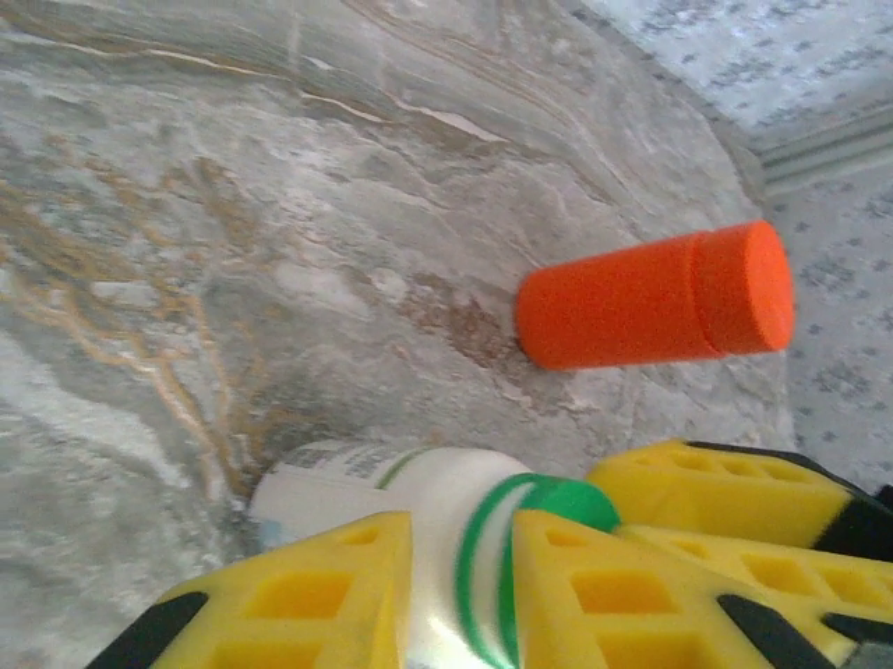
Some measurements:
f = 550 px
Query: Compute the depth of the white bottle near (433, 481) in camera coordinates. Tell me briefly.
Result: I'd estimate 11.9 centimetres.
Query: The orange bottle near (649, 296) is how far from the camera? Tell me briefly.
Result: 21.7 centimetres.
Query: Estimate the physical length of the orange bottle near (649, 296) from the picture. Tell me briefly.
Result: 11.8 centimetres, roughly.
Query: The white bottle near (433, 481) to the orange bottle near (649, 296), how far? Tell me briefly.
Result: They're about 13.6 centimetres apart.
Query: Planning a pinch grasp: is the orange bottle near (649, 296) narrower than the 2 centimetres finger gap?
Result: nope
